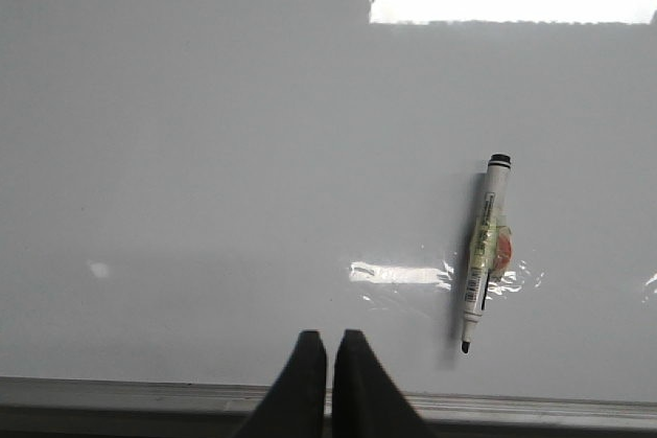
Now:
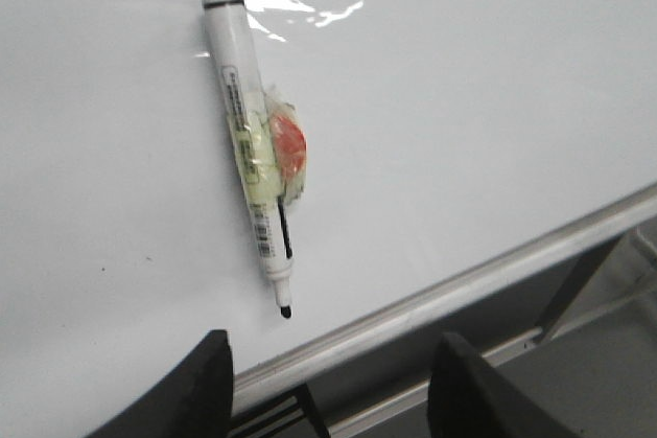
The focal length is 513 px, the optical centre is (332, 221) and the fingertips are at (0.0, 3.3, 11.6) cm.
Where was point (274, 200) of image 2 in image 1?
[487, 269]
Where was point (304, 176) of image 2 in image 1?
[505, 270]
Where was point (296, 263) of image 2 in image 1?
[483, 322]
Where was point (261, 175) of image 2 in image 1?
[486, 251]
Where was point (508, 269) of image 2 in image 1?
[628, 415]
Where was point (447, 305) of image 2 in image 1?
[574, 420]
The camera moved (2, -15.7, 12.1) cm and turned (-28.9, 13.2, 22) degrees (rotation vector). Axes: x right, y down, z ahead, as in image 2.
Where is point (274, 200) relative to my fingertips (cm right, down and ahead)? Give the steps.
In image 1: (487, 269)
Lens distortion: small
Without the rotation = (487, 269) rotated by (28.9, -13.2, -22) degrees = (329, -38)
Disparity in y = -38 − 200 = -238 px
Pixels from centre = -38 − 221 = -259 px
Depth = (focal length × move down − pixels from centre × move ahead) / disparity = (513 × (-15.7) − (-259) × 12.1) / (-238) = (-8054.1 − (-3133.9)) / (-238) = -4920.2 / (-238) = 20.7 cm
Right of the camera = (x − centre x) × depth / focal length = (274 − 332) × 20.7 / 513 = -2.3 cm
Down from the camera = (y − centre y) × depth / focal length = (200 − 221) × 20.7 / 513 = -0.8 cm
From the fingertips = (right, down, depth) − fingertips = (-2.3, -0.8, 20.7) − (0.0, 3.3, 11.6) = (-2.3, -4.1, 9.1) cm
Would the fingertips close on that exact spot? no
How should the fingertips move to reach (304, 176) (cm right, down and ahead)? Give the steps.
In image 1: (505, 270)
Lens distortion: small
Without the rotation = (505, 270) rotated by (28.9, -13.2, -22) degrees = (347, -44)
Disparity in y = -44 − 176 = -220 px
Pixels from centre = -44 − 221 = -265 px
Depth = (focal length × move down − pixels from centre × move ahead) / disparity = (513 × (-15.7) − (-265) × 12.1) / (-220) = (-8054.1 − (-3206.5)) / (-220) = -4847.6 / (-220) = 22.0 cm
Right of the camera = (x − centre x) × depth / focal length = (304 − 332) × 22.0 / 513 = -1.2 cm
Down from the camera = (y − centre y) × depth / focal length = (176 − 221) × 22.0 / 513 = -1.9 cm
From the fingertips = (right, down, depth) − fingertips = (-1.2, -1.9, 22.0) − (0.0, 3.3, 11.6) = (-1.2, -5.2, 10.4) cm
Would the fingertips close on that exact spot? no
